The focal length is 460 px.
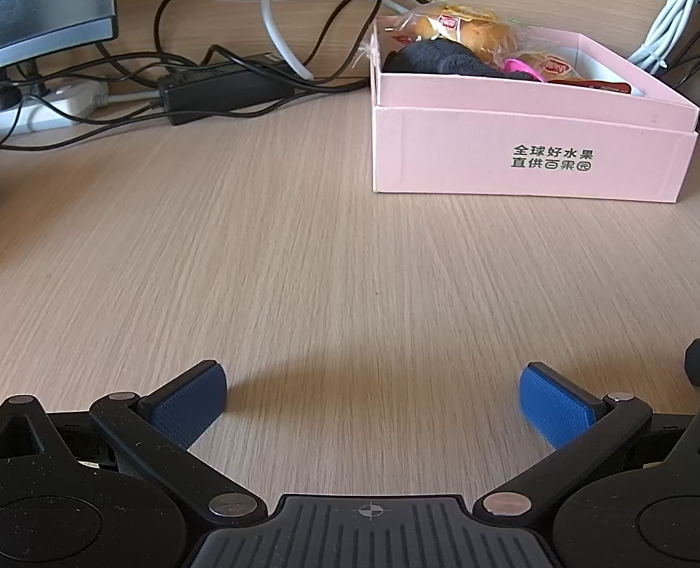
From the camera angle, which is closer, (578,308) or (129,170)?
(578,308)

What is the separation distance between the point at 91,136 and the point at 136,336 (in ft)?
0.82

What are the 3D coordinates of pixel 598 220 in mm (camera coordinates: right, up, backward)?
(140, 34, -235)

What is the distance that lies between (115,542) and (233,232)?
192mm

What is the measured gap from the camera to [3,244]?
0.761ft

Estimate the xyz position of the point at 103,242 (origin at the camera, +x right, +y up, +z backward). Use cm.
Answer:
(-13.5, 2.1, -22.9)

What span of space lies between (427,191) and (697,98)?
1.279 feet

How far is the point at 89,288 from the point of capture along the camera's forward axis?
20.2cm

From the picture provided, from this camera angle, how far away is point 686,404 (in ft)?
0.45

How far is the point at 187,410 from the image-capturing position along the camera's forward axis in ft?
0.36

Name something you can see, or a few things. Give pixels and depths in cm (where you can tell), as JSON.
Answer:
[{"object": "grey cable", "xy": [266, 5]}, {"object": "wooden desk", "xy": [306, 282], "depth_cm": 20.3}, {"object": "black power adapter", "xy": [225, 89], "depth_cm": 34.9}, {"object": "white power strip", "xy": [32, 111], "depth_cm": 36.5}, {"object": "pink box", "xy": [530, 158], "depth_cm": 23.5}]

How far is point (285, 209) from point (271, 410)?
12.5 centimetres

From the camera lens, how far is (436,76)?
210 mm

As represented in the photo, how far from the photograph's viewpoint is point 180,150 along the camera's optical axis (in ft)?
1.01

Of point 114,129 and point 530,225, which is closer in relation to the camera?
point 530,225

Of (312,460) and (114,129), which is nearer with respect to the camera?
(312,460)

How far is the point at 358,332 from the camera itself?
0.591ft

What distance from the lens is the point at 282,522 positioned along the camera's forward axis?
6.0 cm
